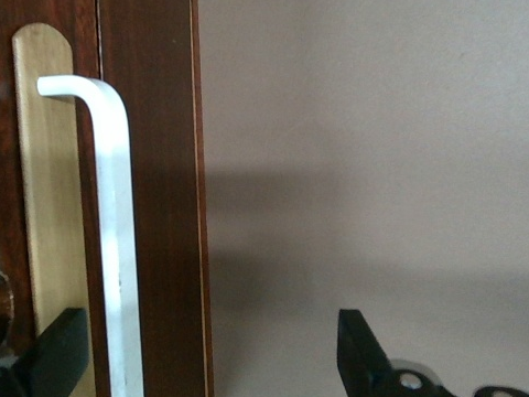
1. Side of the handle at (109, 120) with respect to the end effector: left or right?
left
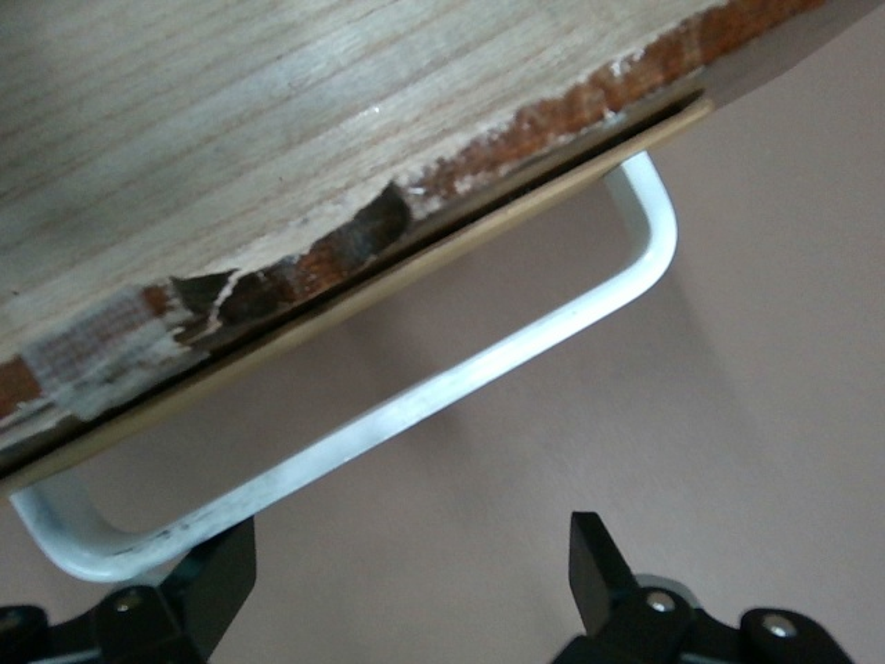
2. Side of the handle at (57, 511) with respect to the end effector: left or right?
left
